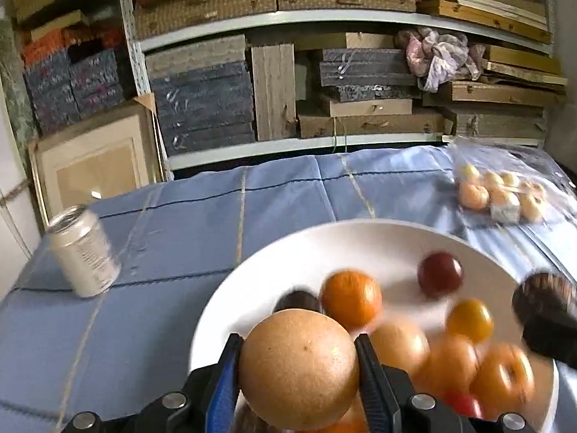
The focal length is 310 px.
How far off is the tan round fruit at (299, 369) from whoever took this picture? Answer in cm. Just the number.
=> 9.3
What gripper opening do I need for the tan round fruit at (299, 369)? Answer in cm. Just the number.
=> 4.0
